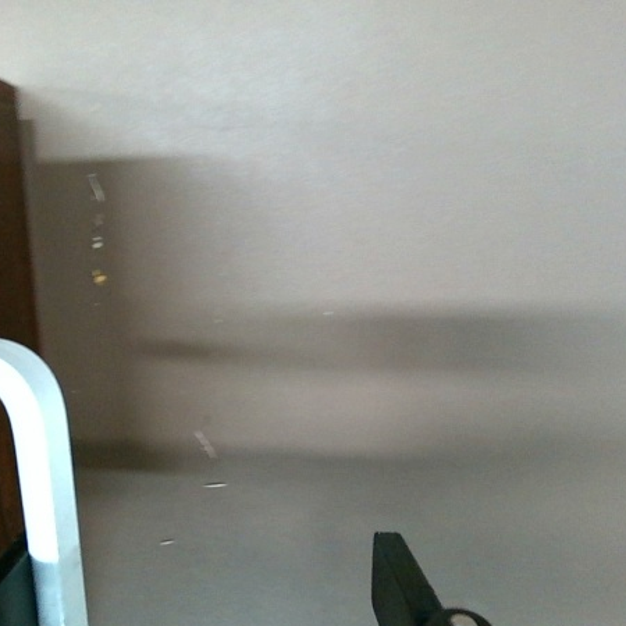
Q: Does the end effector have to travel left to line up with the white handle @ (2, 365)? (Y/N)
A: Y
